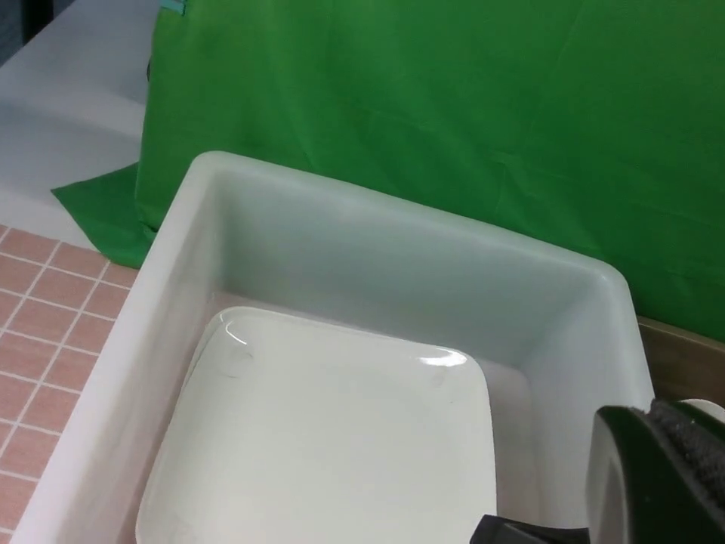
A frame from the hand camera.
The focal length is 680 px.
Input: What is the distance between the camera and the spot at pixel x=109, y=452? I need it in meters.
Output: About 0.420 m.
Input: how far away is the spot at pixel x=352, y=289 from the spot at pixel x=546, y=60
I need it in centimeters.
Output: Roughly 27.5 cm in a straight line.
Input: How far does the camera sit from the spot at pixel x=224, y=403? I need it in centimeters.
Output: Somewhere near 54.7 cm.
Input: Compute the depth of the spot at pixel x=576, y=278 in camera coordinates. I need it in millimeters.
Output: 621 mm, roughly.
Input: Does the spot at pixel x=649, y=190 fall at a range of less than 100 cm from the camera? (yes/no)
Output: yes
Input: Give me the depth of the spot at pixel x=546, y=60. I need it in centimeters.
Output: The depth is 52.1 cm.
